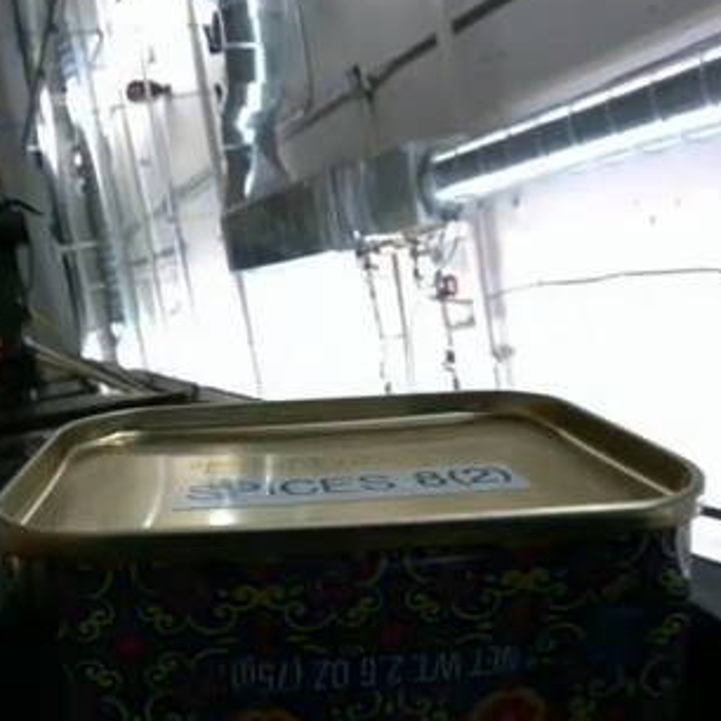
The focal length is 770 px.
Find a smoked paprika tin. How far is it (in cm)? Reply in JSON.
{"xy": [359, 583], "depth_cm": 6.7}
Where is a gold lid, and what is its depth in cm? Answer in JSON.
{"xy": [229, 481], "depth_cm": 8.3}
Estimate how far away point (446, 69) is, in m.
2.91
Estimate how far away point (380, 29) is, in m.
3.24
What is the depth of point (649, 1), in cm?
209.2
